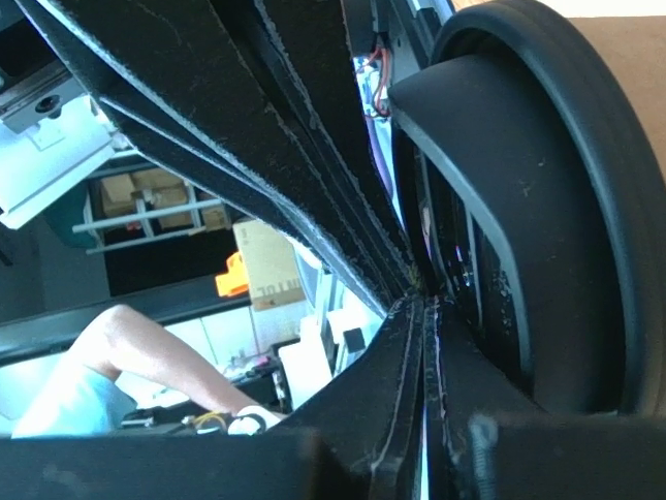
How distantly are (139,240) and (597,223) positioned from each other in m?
4.917

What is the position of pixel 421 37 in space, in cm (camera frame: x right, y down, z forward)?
(5.5, -13.0, 40.0)

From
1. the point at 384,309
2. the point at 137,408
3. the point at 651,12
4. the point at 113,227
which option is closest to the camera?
the point at 384,309

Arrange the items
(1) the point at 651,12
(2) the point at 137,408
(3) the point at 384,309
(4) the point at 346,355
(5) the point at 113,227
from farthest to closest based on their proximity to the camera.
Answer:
(5) the point at 113,227, (2) the point at 137,408, (4) the point at 346,355, (1) the point at 651,12, (3) the point at 384,309

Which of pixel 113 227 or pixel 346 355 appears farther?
pixel 113 227

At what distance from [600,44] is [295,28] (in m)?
0.050

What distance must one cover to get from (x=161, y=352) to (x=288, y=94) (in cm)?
112.8

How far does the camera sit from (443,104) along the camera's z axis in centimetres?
11.0

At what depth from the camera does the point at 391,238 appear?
142 millimetres

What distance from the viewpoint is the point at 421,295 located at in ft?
0.472

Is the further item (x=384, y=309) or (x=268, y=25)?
(x=384, y=309)

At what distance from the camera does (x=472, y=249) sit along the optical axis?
0.394 feet

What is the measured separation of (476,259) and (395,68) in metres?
0.353

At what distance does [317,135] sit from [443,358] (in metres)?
0.049

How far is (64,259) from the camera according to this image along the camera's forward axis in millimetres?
4925

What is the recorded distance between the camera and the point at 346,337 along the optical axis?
0.858 m

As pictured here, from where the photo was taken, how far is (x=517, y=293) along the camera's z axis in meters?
0.095

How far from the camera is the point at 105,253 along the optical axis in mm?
4907

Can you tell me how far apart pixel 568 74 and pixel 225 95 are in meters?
0.055

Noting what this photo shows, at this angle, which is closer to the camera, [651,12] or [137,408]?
[651,12]

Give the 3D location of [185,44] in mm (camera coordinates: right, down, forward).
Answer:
(-22, -31, 105)

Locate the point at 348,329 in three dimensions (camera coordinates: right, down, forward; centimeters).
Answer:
(2.3, 10.1, 86.4)

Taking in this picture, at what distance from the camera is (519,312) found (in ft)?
0.318
